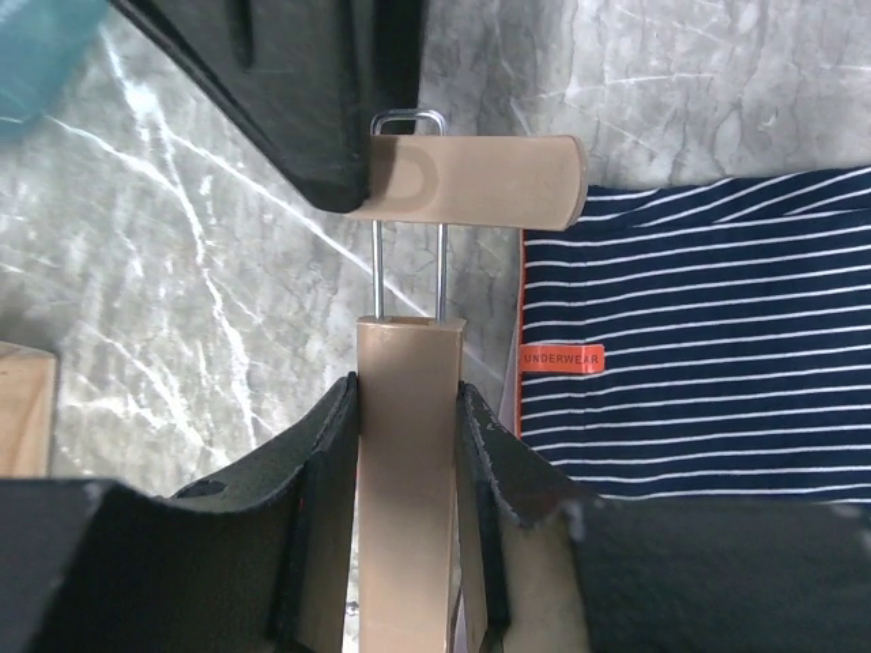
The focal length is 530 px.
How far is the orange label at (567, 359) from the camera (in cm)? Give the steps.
Physical size ≈ 3.0 cm
Edges: (519, 359), (604, 359)
Size in the image = 604 - 519 = 85 px
Depth = focal length * physical size / size in the image = 530 * 3.0 / 85 = 18.7 cm
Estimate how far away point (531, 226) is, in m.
0.120
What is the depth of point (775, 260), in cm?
17.5
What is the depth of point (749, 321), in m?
0.177
